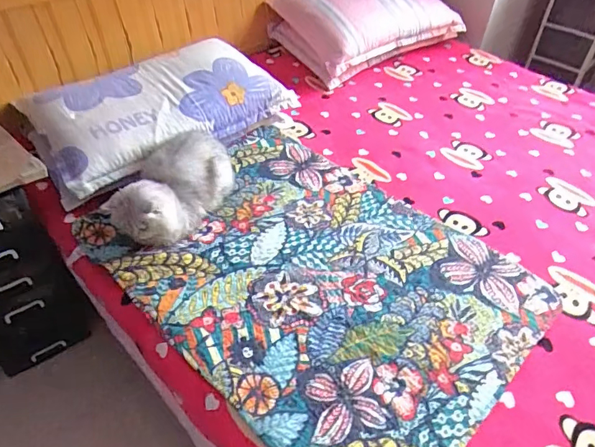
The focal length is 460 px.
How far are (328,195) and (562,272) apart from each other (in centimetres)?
61.8

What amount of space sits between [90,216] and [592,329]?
1.179 m

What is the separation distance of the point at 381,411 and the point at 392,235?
0.482 m

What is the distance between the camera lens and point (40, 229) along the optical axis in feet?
3.687

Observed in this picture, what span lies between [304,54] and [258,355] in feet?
3.981

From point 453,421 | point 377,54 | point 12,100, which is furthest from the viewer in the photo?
point 377,54

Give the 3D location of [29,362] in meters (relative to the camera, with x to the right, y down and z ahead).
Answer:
(-0.803, 0.414, 1.376)

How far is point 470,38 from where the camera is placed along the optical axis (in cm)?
257.3

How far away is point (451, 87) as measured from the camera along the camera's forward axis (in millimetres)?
1915

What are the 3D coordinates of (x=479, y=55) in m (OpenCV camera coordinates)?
(0.859, -0.790, 2.170)

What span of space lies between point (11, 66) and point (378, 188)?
41.27 inches

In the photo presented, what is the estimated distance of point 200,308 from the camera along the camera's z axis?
990 millimetres

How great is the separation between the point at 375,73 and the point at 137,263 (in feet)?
4.453

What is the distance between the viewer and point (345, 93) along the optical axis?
177.9cm

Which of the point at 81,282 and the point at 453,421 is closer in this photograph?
the point at 453,421

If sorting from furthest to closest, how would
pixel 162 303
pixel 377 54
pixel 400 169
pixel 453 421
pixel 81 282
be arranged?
pixel 377 54
pixel 400 169
pixel 81 282
pixel 162 303
pixel 453 421

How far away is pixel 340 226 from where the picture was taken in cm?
119.9

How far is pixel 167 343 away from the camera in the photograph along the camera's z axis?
93.4 cm

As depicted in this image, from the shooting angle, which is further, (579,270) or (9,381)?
(9,381)

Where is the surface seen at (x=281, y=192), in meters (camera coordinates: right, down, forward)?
(-0.046, -0.087, 1.295)

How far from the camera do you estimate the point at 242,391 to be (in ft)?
2.796

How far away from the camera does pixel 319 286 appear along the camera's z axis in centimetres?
104.6

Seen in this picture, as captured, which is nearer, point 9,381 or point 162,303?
point 162,303
